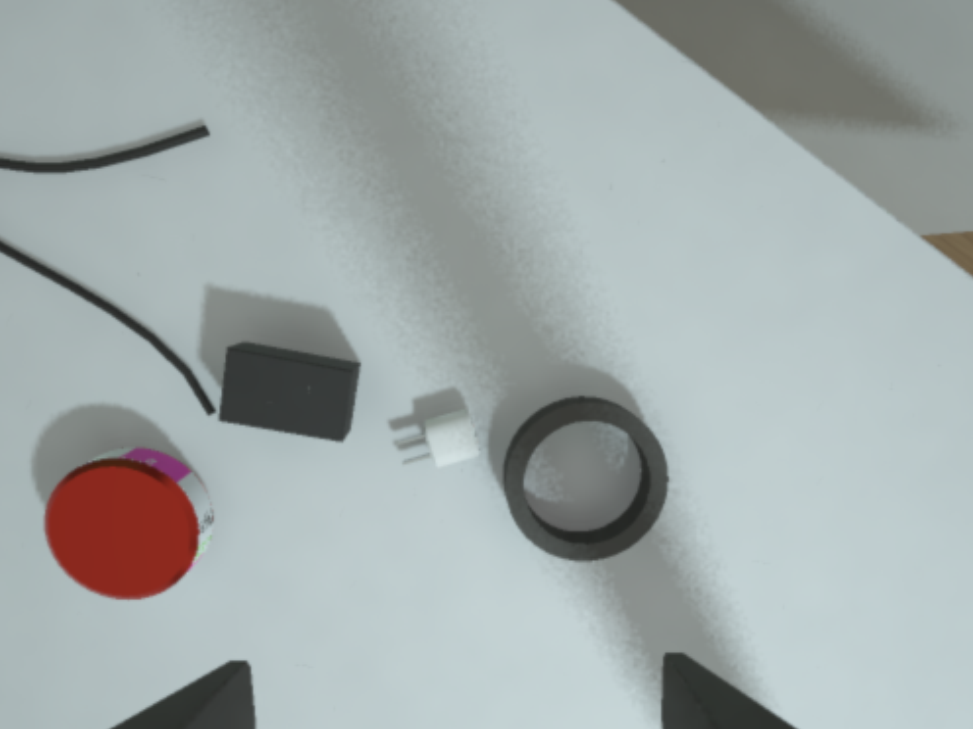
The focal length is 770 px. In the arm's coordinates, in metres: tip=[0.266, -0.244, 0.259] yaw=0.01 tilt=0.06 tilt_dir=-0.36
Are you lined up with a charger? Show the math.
Charger: at (448, 439)
Spot straight below the gripper: (455, 424)
Offset right in the image ≈ -0.005 m
Offset up in the image ≈ -0.009 m
Image right, in the arm's axes = (cos(yaw), sin(yaw)) = (cos(0.01), sin(0.01)) = (1.000, 0.010)
Image up, in the arm's axes = (-sin(yaw), cos(yaw)) = (-0.010, 1.000)
Move = offset right * image right + offset up * image up = -0.005 * (1.000, 0.010) + (-0.009) * (-0.010, 1.000) = (-0.005, -0.009) m
Goal = tip + move = (0.266, -0.244) + (-0.005, -0.009) = (0.261, -0.253) m
Distance to move = sqrt((-0.005)^2 + (-0.009)^2) = 0.010 m
Lined up (within 0.02 m)? 0.010 < 0.02, so yes
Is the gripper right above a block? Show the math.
Block: at (289, 390)
Spot straight below the gripper: (455, 424)
Offset right in the image ≈ -0.090 m
Offset up in the image ≈ 0.025 m
Image right, in the arm's axes = (cos(yaw), sin(yaw)) = (cos(0.01), sin(0.01)) = (1.000, 0.010)
Image up, in the arm's axes = (-sin(yaw), cos(yaw)) = (-0.010, 1.000)
Move = offset right * image right + offset up * image up = -0.090 * (1.000, 0.010) + 0.025 * (-0.010, 1.000) = (-0.090, 0.024) m
Goal = tip + move = (0.266, -0.244) + (-0.090, 0.024) = (0.176, -0.220) m
Distance to move = sqrt((-0.090)^2 + 0.024^2) = 0.093 m
Lined up (within 0.02 m)? 0.093 >= 0.02, so no
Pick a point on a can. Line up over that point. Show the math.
Can: at (128, 524)
Spot straight below the gripper: (455, 424)
Offset right in the image ≈ -0.185 m
Offset up in the image ≈ -0.049 m
Image right, in the arm's axes = (cos(yaw), sin(yaw)) = (cos(0.01), sin(0.01)) = (1.000, 0.010)
Image up, in the arm's axes = (-sin(yaw), cos(yaw)) = (-0.010, 1.000)
Move = offset right * image right + offset up * image up = -0.185 * (1.000, 0.010) + (-0.049) * (-0.010, 1.000) = (-0.185, -0.051) m
Goal = tip + move = (0.266, -0.244) + (-0.185, -0.051) = (0.081, -0.295) m
Distance to move = sqrt((-0.185)^2 + (-0.051)^2) = 0.192 m
Lined up already (within 0.02 m)? 0.192 >= 0.02, so no
